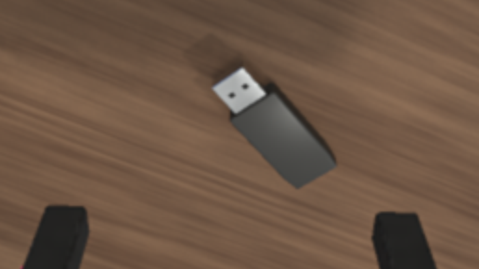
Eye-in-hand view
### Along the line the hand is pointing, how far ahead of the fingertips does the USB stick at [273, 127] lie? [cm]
It's 5.6 cm.

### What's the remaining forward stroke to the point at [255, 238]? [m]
The point at [255, 238]: 0.063 m.

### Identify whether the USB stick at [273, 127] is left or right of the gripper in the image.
Right, that's it.

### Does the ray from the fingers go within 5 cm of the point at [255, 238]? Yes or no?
no

